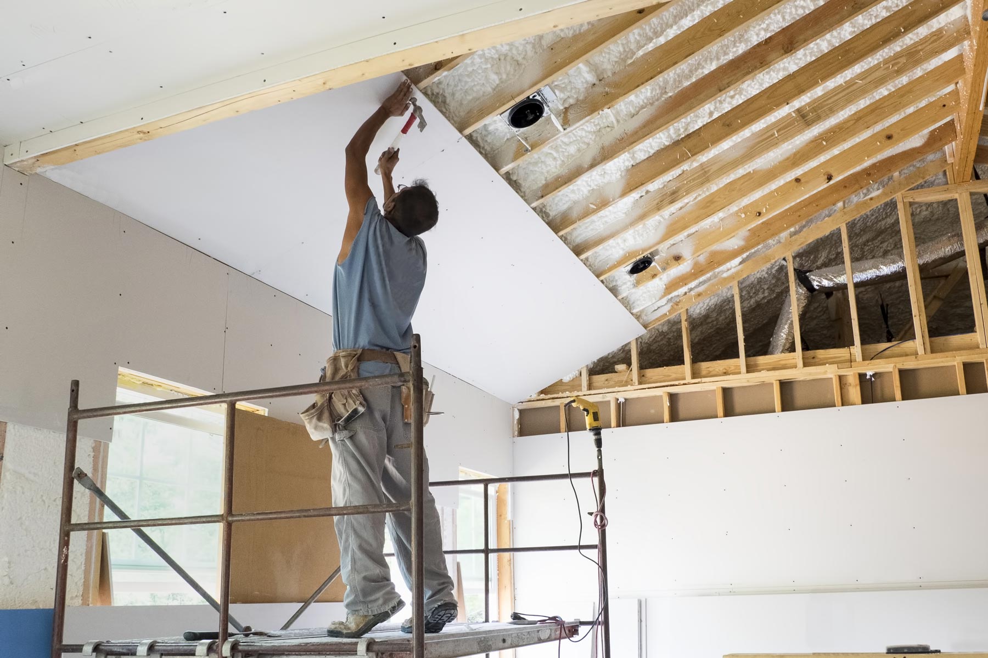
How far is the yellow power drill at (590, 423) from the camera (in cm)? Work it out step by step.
Edges: (567, 402), (601, 448)
True span: about 26.7 cm
Apparent span = sqrt((601 - 567)^2 + (448 - 402)^2) = 57 px
Focal length: about 850 px
Distance from the camera = focal length * true span / apparent span = 850 * 26.7 / 57 = 398.2 cm
